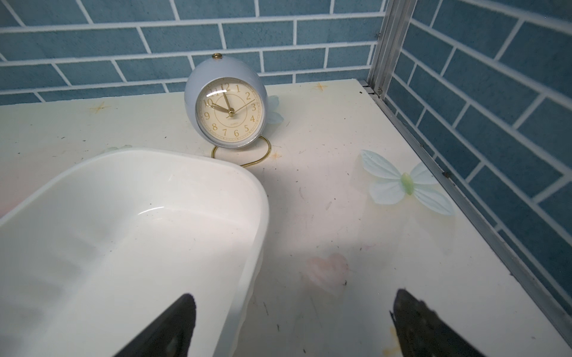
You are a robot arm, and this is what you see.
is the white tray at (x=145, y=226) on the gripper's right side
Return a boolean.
False
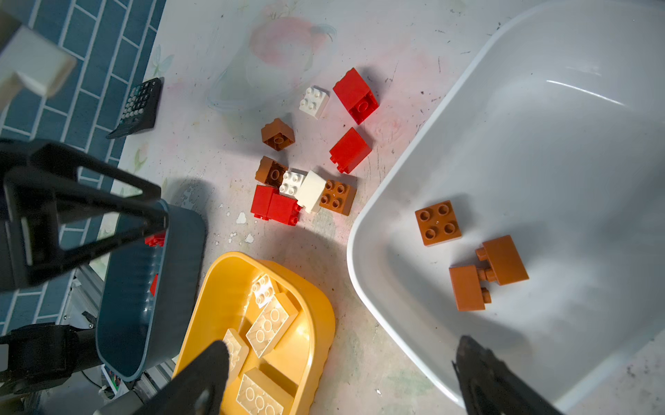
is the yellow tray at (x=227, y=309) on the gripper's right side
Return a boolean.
False
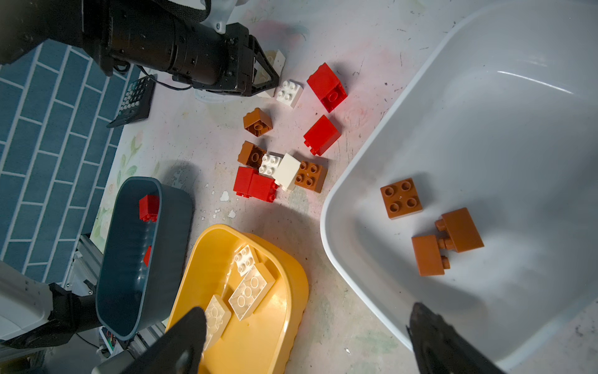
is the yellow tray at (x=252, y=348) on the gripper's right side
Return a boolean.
False
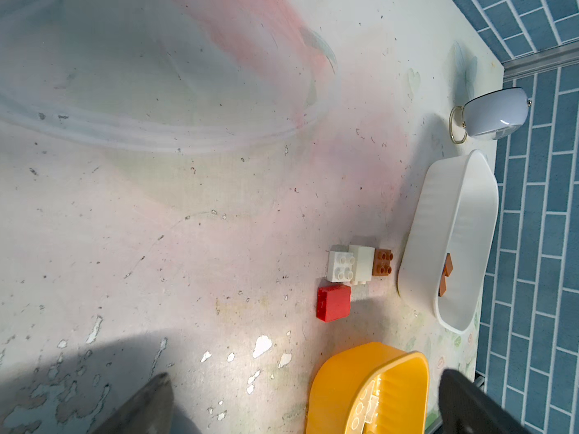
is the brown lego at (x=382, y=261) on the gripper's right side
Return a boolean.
True
